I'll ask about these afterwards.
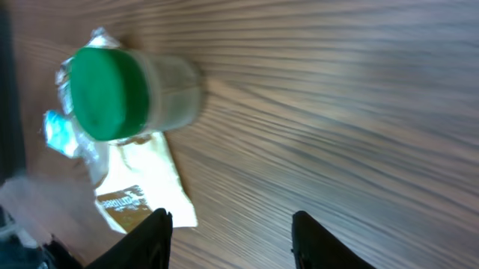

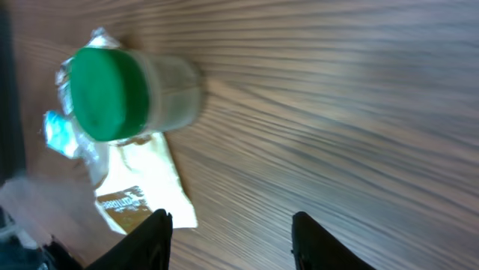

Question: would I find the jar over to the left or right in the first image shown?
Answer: left

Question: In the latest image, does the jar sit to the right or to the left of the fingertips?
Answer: left

